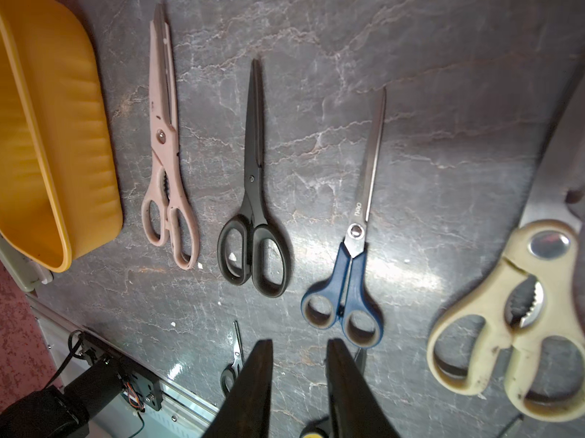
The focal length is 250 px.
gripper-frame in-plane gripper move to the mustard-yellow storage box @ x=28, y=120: 20.6 centimetres left, then 6.4 centimetres up.
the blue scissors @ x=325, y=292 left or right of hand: Right.
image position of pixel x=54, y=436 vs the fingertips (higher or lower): Lower.
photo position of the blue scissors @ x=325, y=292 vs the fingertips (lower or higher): Higher.
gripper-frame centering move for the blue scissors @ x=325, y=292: 2.3 centimetres right, then 5.0 centimetres down.
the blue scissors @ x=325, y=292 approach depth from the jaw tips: 8.6 centimetres.
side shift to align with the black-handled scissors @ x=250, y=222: 4.0 centimetres left.
